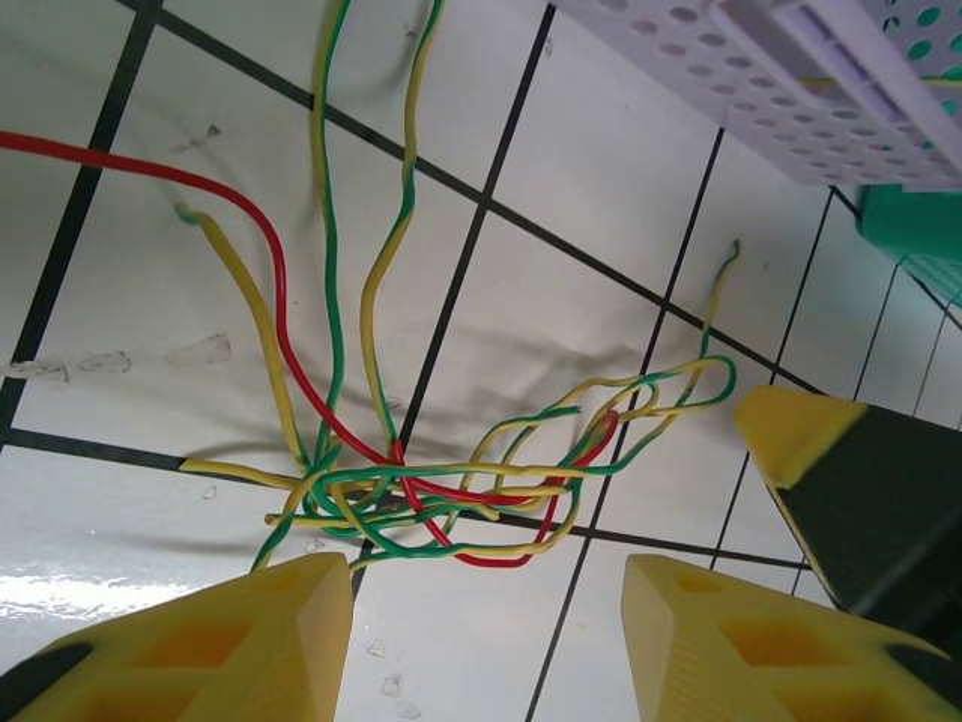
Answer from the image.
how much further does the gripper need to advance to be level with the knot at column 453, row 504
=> roughly 0.079 meters
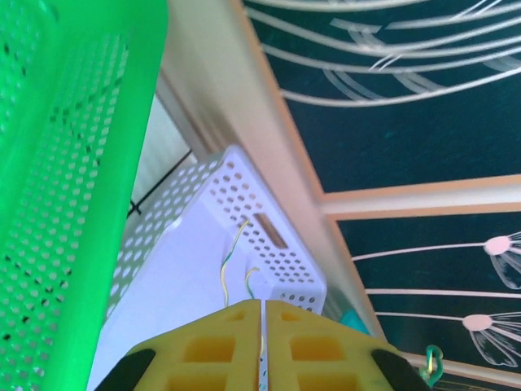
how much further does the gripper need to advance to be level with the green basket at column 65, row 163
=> roughly 0.127 meters
